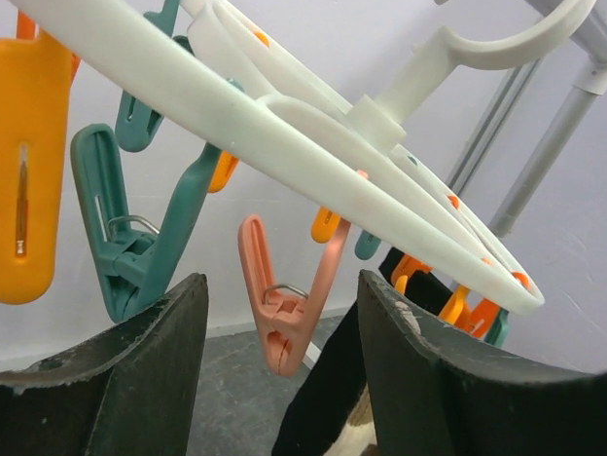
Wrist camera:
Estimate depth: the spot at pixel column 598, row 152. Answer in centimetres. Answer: Approx. 63.4 cm
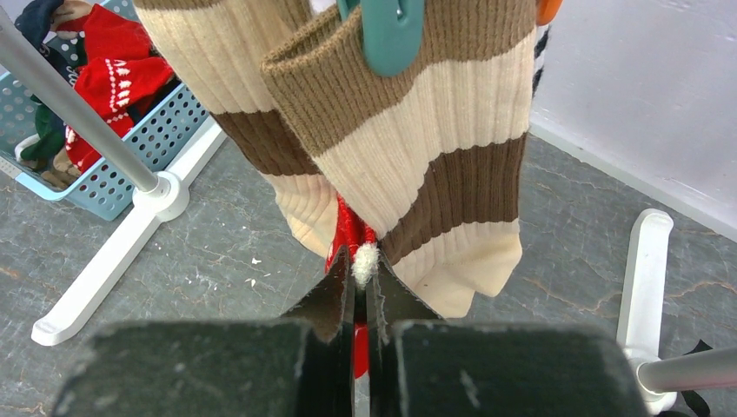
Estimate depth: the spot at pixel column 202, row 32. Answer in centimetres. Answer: Approx. 9.2 cm
